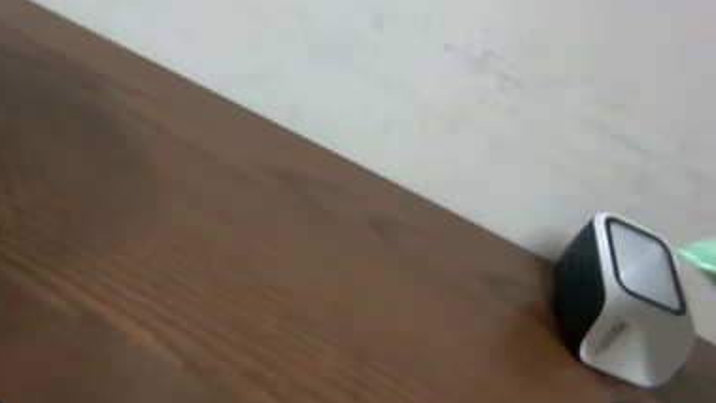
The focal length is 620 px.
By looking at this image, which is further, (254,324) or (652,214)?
(652,214)

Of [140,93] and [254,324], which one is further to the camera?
[140,93]

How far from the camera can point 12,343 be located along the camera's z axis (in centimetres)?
26.9

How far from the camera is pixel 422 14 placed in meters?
0.551

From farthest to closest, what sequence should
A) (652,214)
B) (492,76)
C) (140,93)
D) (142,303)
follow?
(652,214), (492,76), (140,93), (142,303)

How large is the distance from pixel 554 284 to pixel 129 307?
0.403m

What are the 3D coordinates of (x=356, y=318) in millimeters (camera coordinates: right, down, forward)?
(-2, 79, 412)

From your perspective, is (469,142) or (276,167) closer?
(276,167)

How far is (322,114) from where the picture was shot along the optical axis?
23.63 inches

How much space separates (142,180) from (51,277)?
0.403 ft

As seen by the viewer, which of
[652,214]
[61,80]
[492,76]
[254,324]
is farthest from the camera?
[652,214]

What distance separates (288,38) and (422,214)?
0.681 feet

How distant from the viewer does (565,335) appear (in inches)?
20.82

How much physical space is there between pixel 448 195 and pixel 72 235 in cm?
38.3

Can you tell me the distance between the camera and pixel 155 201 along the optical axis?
41.0 centimetres

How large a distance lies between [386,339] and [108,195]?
207 millimetres

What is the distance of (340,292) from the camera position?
0.428 m

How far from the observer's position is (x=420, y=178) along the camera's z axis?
2.041 feet

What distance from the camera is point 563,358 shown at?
0.505 meters

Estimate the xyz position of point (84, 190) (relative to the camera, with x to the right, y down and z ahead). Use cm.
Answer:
(-17.7, -0.7, 38.1)

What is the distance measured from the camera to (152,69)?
571 mm

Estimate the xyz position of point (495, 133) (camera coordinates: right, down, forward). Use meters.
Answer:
(0.128, -0.064, 0.594)

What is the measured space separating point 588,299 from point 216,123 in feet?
1.140
